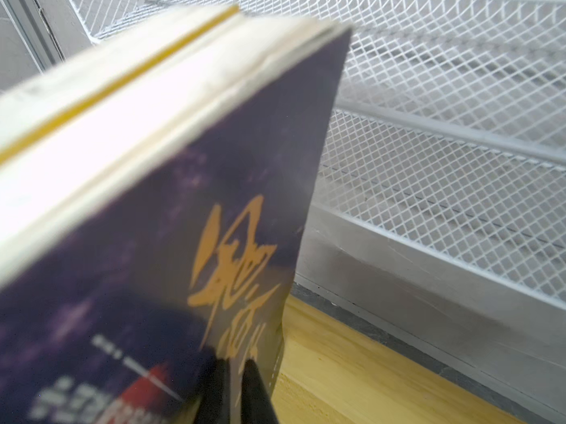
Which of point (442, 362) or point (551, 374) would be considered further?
point (442, 362)

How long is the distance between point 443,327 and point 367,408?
269mm

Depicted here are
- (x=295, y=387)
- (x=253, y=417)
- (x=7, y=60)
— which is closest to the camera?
(x=253, y=417)

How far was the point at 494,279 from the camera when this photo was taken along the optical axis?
7.00 inches

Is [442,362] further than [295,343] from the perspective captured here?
Yes

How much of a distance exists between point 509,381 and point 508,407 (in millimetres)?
29

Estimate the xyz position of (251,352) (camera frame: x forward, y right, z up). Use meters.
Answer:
(0.101, -0.013, -0.049)

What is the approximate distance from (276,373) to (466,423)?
12.6 cm

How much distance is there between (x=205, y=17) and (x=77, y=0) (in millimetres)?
187

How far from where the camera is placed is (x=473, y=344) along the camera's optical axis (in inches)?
16.15

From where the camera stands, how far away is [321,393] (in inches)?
7.80

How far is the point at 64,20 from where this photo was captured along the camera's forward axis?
372mm

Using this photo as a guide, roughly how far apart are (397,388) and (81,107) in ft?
0.79

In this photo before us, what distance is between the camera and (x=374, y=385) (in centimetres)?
20.6

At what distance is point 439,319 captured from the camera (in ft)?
1.34

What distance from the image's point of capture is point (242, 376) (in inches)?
3.10

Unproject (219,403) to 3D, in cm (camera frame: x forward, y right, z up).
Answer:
(6.4, -1.6, -4.4)

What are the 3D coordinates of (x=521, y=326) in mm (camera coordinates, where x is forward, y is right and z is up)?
(361, 263, -122)

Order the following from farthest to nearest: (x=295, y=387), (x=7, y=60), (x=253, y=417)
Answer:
(x=7, y=60), (x=295, y=387), (x=253, y=417)

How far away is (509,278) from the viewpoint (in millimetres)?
178

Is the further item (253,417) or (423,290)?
(423,290)

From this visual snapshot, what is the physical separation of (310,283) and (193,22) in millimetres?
450

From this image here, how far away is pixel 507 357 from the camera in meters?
0.40
